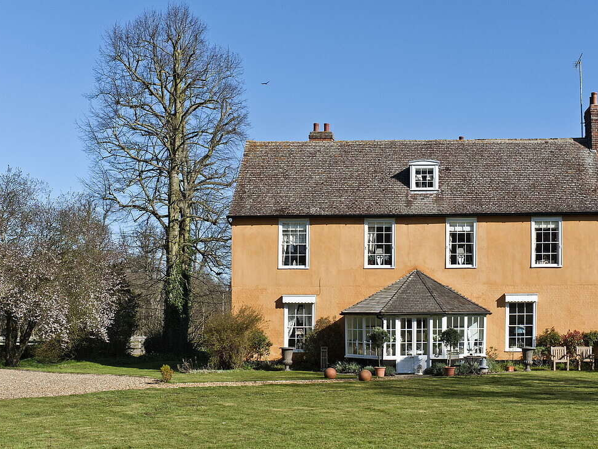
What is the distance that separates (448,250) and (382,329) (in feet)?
16.8

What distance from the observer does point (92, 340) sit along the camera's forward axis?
33.5 meters

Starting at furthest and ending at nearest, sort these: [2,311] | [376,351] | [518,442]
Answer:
[2,311], [376,351], [518,442]

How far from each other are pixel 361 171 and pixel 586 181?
30.1ft

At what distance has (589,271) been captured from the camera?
27297mm

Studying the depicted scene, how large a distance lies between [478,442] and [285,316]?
1627cm

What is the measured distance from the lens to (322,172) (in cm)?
2958

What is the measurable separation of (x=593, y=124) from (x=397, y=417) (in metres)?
20.0

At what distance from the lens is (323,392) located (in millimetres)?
18906

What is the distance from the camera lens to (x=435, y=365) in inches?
936

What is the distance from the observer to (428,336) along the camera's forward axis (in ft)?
80.5

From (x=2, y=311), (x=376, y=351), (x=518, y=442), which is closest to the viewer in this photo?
(x=518, y=442)

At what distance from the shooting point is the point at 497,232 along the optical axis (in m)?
27.7

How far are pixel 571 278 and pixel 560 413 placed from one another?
1360cm

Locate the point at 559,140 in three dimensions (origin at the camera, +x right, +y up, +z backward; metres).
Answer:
(11.41, 3.69, -30.41)

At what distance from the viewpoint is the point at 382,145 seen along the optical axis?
30.7m

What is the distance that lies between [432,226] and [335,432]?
633 inches

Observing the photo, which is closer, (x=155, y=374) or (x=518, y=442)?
(x=518, y=442)

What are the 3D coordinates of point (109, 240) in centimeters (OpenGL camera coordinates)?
(-966, -80, -3538)

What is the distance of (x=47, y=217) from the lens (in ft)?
119

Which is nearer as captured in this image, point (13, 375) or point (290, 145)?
point (13, 375)

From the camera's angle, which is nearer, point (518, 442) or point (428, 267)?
point (518, 442)

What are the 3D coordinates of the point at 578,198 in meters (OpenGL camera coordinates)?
(11.11, 1.04, -27.66)
